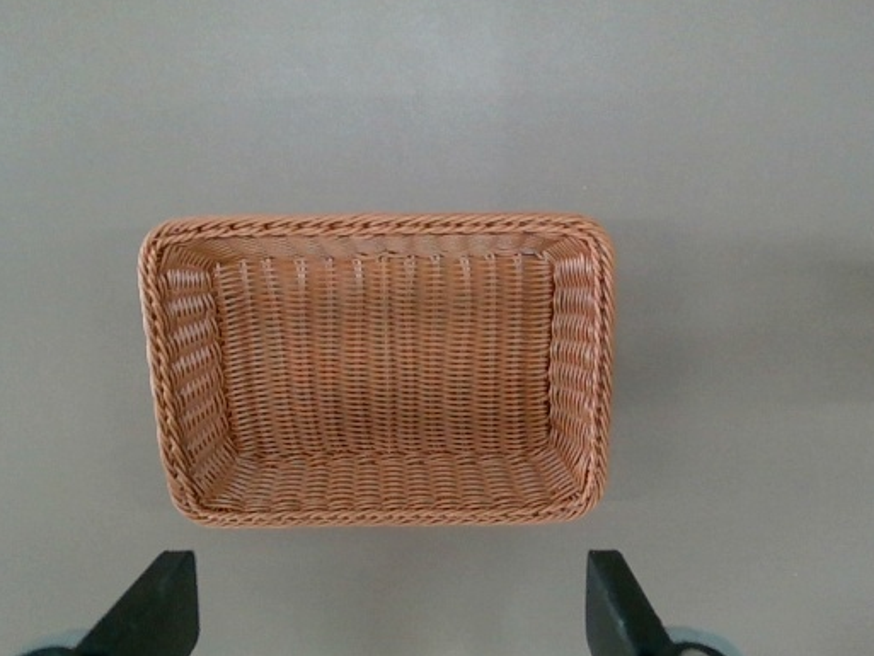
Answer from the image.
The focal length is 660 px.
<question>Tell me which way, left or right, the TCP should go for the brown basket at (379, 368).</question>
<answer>That's left.</answer>
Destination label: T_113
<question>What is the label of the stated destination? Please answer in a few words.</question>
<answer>T_113</answer>
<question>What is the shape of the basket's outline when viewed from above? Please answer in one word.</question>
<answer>Rectangular</answer>
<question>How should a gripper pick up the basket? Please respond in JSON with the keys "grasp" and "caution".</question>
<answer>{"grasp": "Close the jaws on the braided rim, with one jaw inside and one outside the wall.", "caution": "Use moderate force to avoid deforming the woven sides, and keep the basket level while lifting."}</answer>
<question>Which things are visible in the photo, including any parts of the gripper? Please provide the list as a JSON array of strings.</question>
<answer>["woven basket", "grey surface", "two dark gripper fingers"]</answer>
